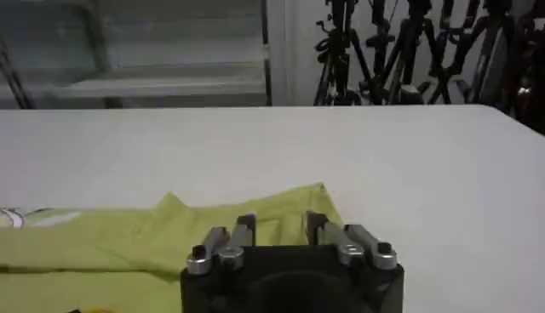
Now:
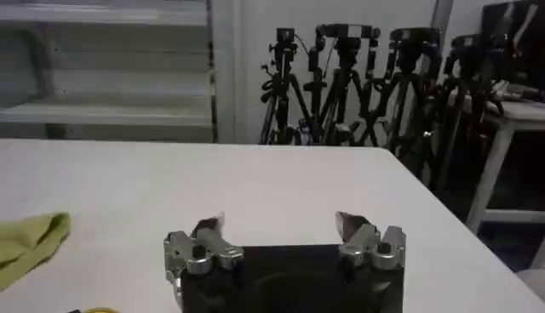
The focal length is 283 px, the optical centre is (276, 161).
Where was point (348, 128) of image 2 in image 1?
[416, 90]
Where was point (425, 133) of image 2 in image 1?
[521, 90]
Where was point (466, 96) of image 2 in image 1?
out of view
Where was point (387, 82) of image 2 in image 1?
[468, 31]
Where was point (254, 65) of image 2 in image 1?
[307, 23]
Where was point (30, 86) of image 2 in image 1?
[87, 62]
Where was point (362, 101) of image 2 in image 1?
[434, 57]
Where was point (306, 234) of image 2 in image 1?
[413, 212]
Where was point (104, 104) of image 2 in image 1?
[155, 75]
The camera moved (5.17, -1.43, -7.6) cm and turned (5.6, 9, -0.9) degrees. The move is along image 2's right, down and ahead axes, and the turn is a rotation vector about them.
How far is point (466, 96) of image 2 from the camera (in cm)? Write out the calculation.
Same point in image 1: out of view, so can't triangulate
Depth by eye ≈ 119.2 cm
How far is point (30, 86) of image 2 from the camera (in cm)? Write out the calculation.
Same point in image 1: (87, 62)
Lens distortion: small
Corrected for the turn = (87, 62) rotated by (-5.6, -9, 0.9) degrees = (24, 78)
Disparity in y = 78 − 86 = -8 px, too small to triangulate
Depth by eye ≈ 133.7 cm
